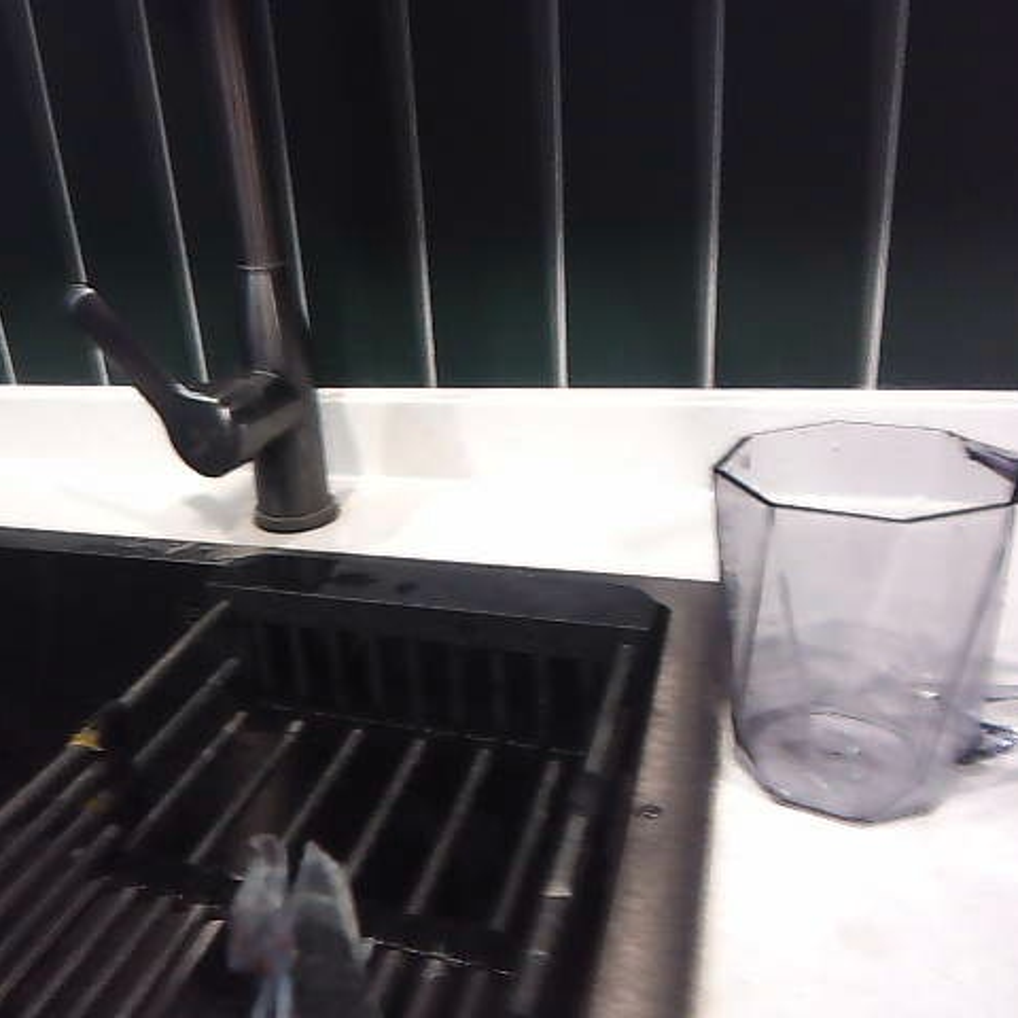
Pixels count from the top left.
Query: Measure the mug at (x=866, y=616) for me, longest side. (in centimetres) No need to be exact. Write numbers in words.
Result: Twelve centimetres.
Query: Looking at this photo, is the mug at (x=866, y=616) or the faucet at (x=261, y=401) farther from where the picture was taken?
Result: The faucet.
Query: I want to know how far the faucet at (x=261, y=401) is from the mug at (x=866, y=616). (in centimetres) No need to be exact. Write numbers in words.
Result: Thirty-one centimetres.
